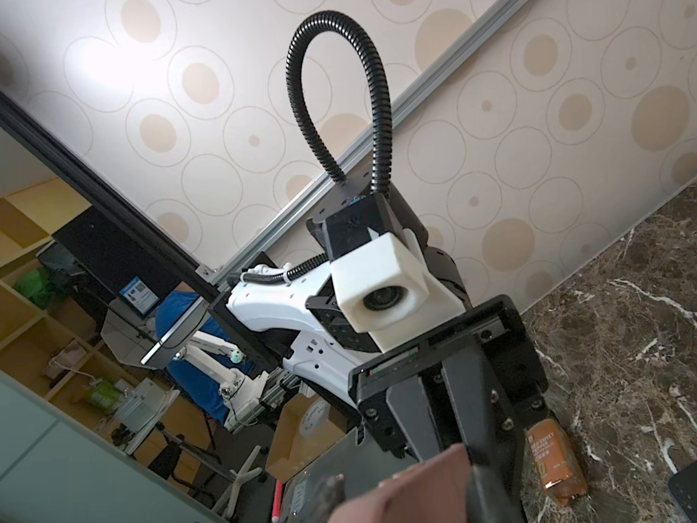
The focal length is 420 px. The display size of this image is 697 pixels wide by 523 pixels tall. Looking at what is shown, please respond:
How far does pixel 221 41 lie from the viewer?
69.1 centimetres

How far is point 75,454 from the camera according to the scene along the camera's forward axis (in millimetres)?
2372

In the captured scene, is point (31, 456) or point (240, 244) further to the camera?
point (31, 456)

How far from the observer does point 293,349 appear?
1.759 feet

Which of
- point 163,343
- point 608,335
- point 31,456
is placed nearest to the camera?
point 608,335

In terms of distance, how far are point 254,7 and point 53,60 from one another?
0.326 m

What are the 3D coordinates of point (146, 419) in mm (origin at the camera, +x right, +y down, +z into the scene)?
(-1139, 847, 2619)

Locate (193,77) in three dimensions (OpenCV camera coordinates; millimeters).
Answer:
(-244, -279, 714)

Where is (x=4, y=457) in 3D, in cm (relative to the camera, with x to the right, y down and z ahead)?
(-168.0, 90.5, 236.2)

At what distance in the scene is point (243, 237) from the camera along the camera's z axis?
814 millimetres

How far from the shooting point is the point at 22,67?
730mm

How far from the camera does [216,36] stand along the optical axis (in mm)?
688

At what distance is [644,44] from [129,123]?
867 mm

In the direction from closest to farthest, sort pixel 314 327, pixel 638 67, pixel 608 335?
pixel 314 327 < pixel 608 335 < pixel 638 67

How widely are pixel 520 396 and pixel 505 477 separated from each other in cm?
5.7

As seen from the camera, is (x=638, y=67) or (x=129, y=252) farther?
(x=129, y=252)

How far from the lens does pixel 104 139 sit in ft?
2.501

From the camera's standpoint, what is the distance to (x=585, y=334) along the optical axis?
0.614 m

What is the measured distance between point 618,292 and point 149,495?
8.627 feet

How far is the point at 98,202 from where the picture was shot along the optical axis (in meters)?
0.776

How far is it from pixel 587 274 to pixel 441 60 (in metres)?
0.429

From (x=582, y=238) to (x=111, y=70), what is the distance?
2.830ft

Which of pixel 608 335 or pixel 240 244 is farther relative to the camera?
pixel 240 244
